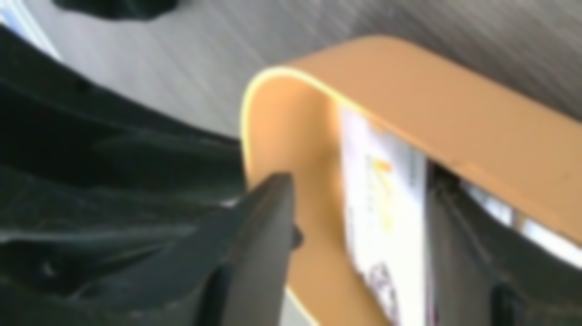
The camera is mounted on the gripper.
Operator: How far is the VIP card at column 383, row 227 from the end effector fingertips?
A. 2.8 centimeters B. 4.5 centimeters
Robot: A.
